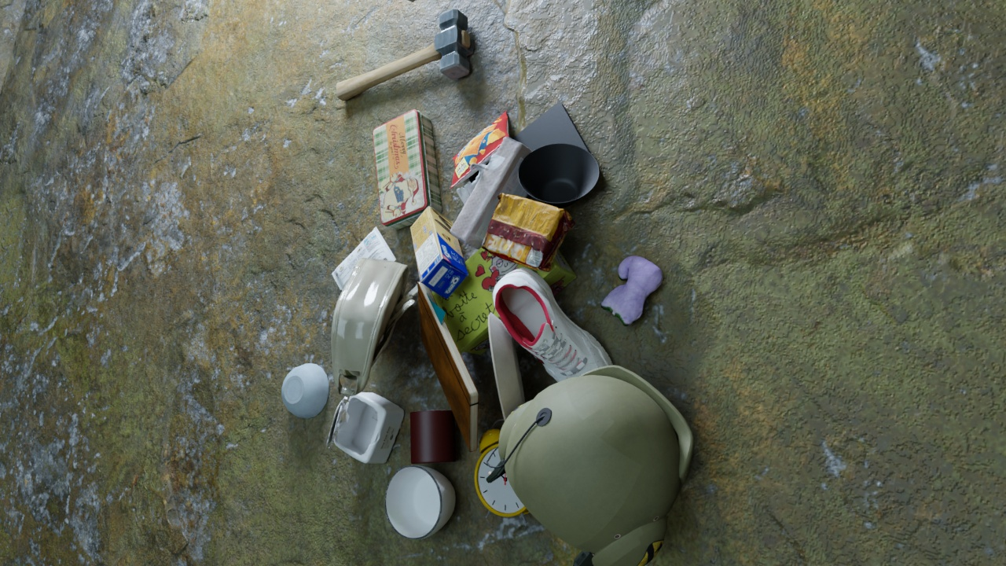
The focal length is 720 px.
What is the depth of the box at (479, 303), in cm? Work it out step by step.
Edges: (453, 339), (562, 255)
True size ~ 22.2 cm
Apparent size = sqrt((562 - 453)**2 + (339 - 255)**2) = 138 px
Depth = focal length * true size / apparent size = 720 * 22.2 / 138 = 115.8 cm
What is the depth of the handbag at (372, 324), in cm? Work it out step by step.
Edges: (407, 265), (335, 386)
True size ~ 23.6 cm
Apparent size = sqrt((407 - 335)**2 + (386 - 265)**2) = 141 px
Depth = focal length * true size / apparent size = 720 * 23.6 / 141 = 120.5 cm
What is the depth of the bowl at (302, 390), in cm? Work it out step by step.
Edges: (305, 363), (305, 418)
True size ~ 10.6 cm
Apparent size = 418 - 363 = 55 px
Depth = focal length * true size / apparent size = 720 * 10.6 / 55 = 138.8 cm
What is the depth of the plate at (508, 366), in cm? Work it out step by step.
Edges: (491, 313), (510, 413)
True size ~ 15.0 cm
Apparent size = sqrt((510 - 491)**2 + (413 - 313)**2) = 102 px
Depth = focal length * true size / apparent size = 720 * 15.0 / 102 = 105.9 cm
